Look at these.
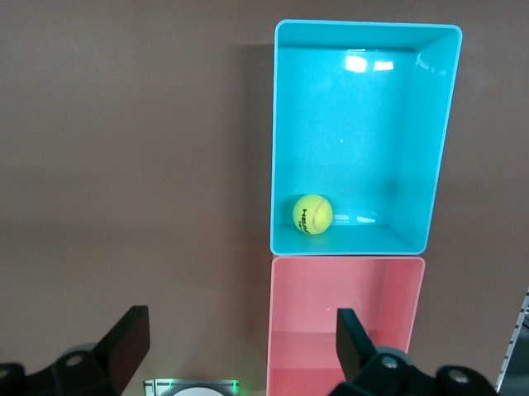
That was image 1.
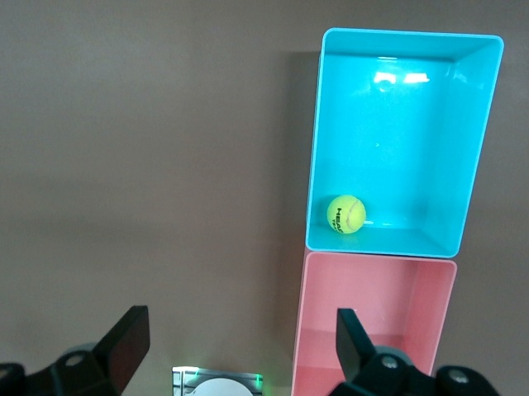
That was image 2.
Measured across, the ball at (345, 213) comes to 7 cm.
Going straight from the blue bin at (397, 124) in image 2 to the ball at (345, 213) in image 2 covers 18 cm.
